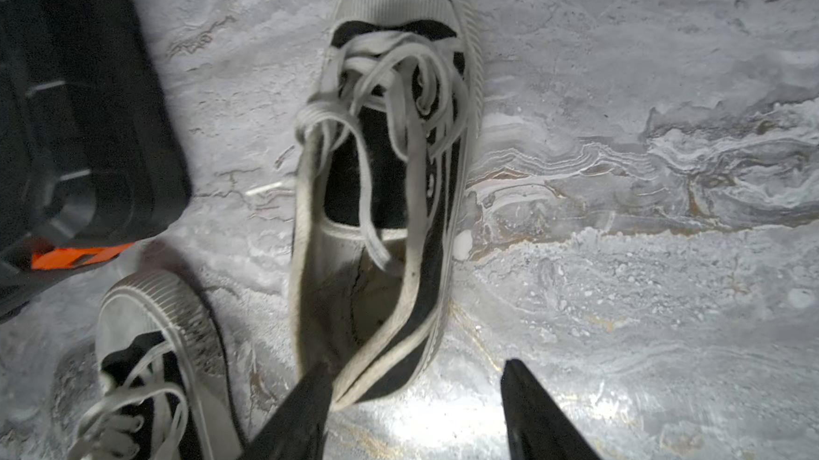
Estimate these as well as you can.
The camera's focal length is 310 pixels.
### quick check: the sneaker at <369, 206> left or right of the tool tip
left

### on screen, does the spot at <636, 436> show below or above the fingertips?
below

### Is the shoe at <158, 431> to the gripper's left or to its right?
left

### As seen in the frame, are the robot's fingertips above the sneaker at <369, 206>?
no

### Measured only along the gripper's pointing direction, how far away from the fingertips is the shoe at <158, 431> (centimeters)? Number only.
5.6

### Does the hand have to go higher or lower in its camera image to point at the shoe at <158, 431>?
down

